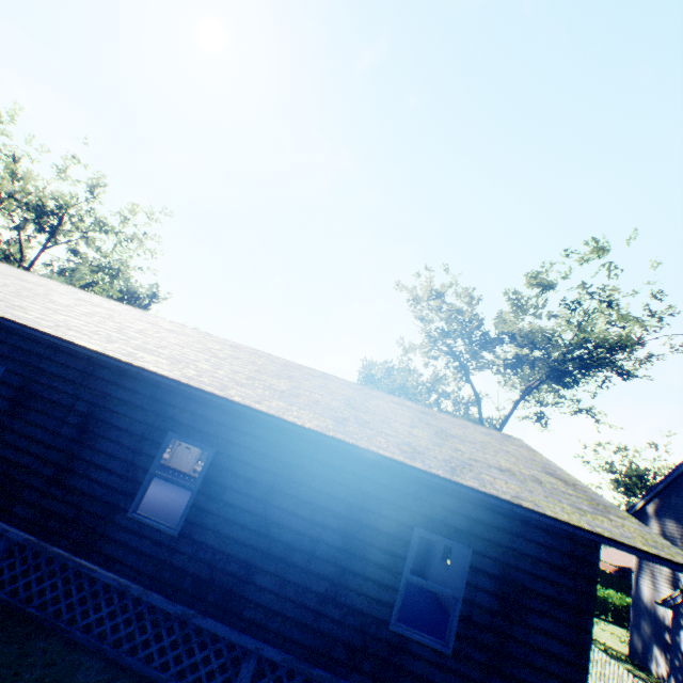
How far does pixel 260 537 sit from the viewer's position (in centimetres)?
612

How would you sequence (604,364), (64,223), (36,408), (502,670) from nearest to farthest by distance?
(502,670) < (36,408) < (604,364) < (64,223)

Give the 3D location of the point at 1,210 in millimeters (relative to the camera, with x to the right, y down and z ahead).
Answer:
(-32939, -12669, 33094)

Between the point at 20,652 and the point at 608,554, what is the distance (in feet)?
245

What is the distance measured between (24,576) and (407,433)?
26.9 feet

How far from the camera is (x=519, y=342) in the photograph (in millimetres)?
22484

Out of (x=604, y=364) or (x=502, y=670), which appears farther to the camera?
(x=604, y=364)

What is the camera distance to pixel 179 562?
6.02 metres

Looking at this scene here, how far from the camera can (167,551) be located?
20.0 ft

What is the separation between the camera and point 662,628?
16203 mm

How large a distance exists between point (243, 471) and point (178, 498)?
7.55 metres

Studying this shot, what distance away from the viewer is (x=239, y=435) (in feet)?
22.0

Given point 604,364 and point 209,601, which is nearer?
point 209,601

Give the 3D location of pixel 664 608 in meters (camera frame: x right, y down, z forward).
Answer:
(15.49, 12.83, 16.39)

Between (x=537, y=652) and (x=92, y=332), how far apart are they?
393 inches

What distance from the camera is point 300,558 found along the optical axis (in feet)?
19.7

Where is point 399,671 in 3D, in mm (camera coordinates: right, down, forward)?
(927, 5267, 5445)

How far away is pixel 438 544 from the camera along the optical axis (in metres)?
13.8

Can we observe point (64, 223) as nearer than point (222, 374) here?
No

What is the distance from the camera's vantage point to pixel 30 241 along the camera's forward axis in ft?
123

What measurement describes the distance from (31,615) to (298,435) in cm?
538

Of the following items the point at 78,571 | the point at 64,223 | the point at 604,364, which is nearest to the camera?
the point at 78,571

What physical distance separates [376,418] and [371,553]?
2.55 m
